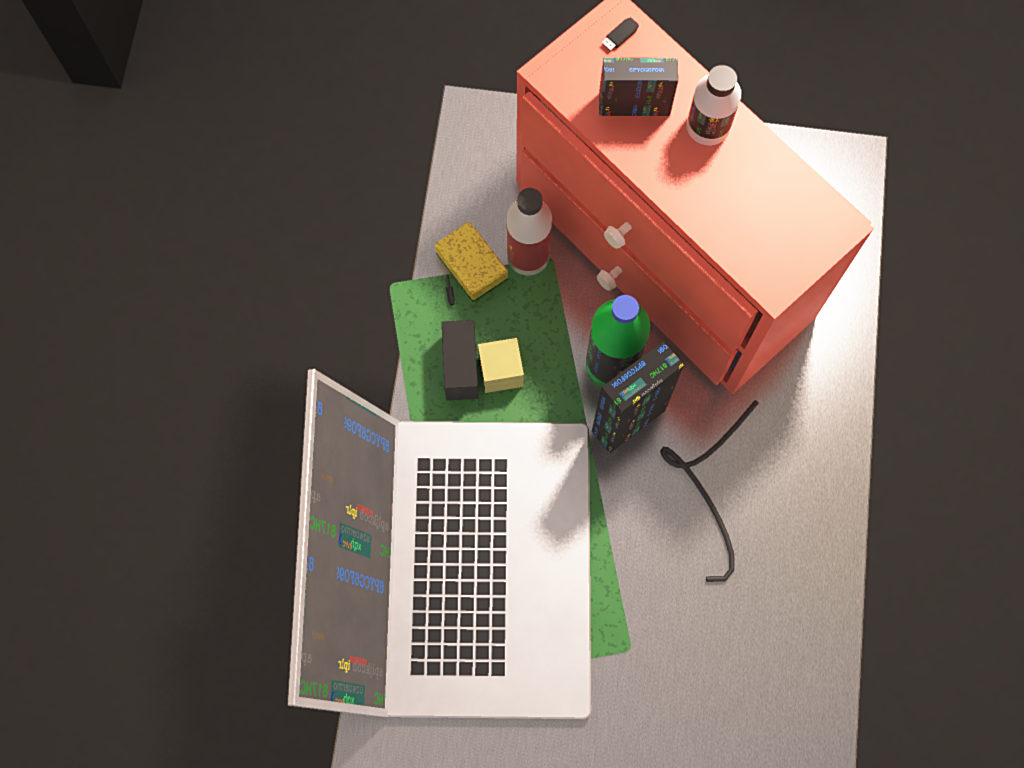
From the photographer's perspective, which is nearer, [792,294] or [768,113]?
[792,294]

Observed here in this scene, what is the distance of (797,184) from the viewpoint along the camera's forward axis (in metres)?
1.429

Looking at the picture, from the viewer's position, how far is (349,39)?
109.00 inches

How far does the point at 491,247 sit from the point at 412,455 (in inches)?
11.86

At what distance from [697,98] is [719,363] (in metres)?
0.342

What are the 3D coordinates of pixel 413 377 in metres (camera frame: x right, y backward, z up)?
(-0.125, -1.652, 0.008)

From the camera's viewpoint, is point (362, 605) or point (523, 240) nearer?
point (362, 605)

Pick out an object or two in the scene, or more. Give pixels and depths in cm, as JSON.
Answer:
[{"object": "bottle", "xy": [616, 338], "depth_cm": 150.3}, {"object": "box", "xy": [459, 360], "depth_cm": 160.3}]

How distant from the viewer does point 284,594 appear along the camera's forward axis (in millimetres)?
2416

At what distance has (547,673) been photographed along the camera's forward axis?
153.0cm

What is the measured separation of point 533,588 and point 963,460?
1261 millimetres

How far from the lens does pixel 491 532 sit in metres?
1.580

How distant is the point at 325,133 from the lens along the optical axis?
270.2 cm

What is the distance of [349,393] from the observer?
150.1 centimetres

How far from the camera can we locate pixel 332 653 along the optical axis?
1403 mm

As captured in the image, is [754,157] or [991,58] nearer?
[754,157]

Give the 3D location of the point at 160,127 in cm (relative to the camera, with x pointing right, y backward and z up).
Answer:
(-73.3, -270.6, 53.5)

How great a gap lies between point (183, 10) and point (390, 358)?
3.007 ft
